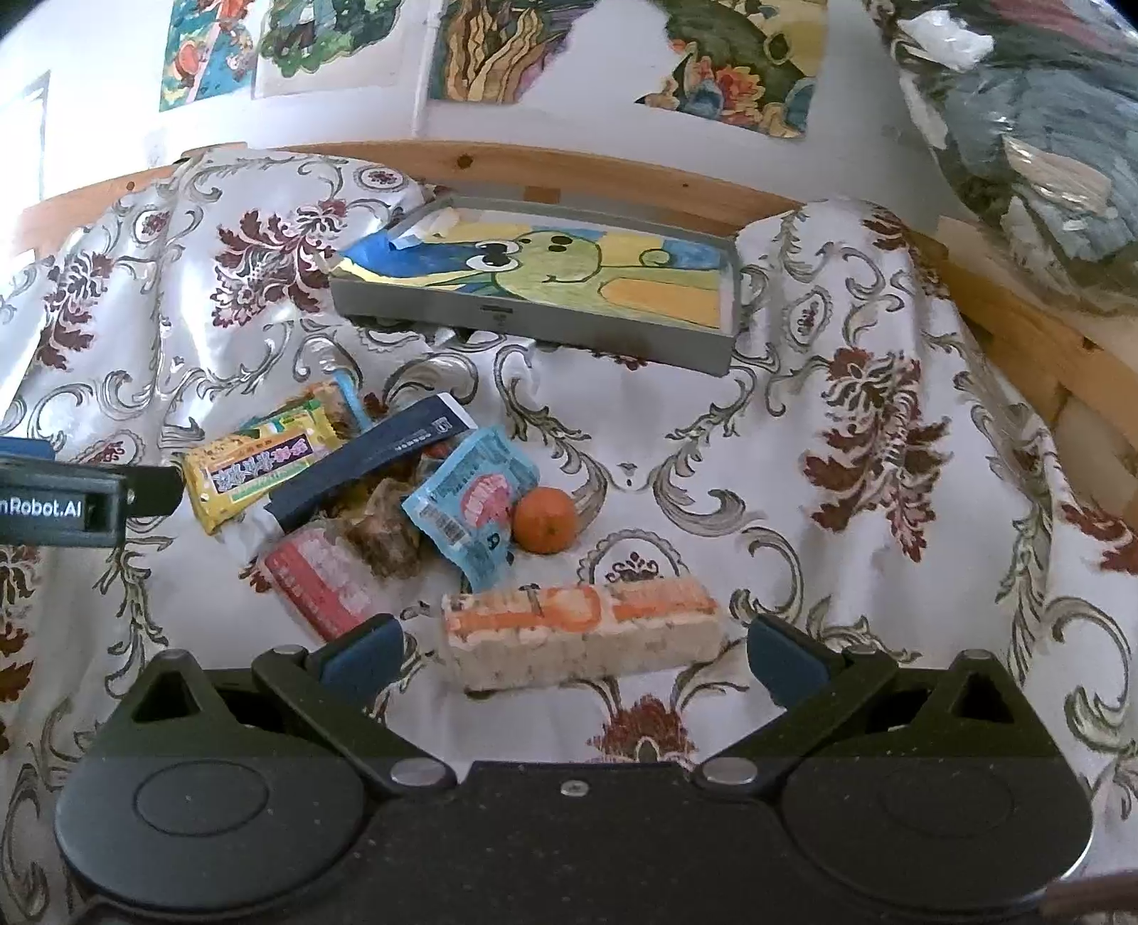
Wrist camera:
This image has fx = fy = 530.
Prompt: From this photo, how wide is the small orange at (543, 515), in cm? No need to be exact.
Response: 4 cm

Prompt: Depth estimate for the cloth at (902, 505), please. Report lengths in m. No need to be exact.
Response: 0.26 m

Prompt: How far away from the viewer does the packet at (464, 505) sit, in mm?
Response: 274 mm

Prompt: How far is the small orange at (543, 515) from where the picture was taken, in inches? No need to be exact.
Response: 11 in

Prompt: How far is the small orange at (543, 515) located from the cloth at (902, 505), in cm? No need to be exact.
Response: 20 cm

